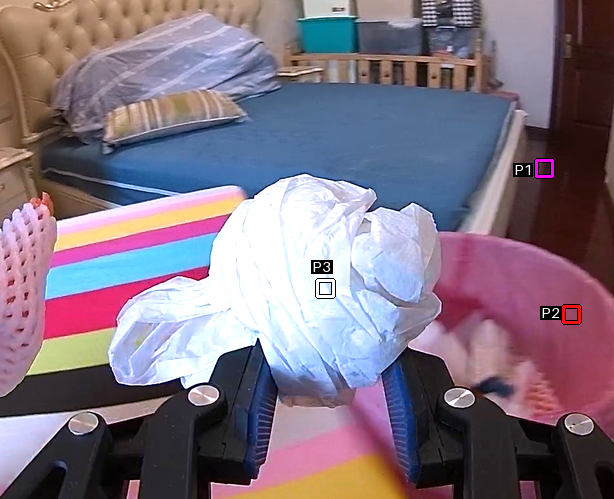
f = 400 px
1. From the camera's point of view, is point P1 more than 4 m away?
No
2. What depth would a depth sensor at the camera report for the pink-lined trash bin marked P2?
The camera sees the pink-lined trash bin marked P2 at a depth of 0.30 m.
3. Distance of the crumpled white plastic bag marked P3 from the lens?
In camera coordinates, the crumpled white plastic bag marked P3 has a depth of 0.09 m.
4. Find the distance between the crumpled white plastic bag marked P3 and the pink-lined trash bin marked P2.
Measured point to point, the crumpled white plastic bag marked P3 and the pink-lined trash bin marked P2 are 0.31 m apart.
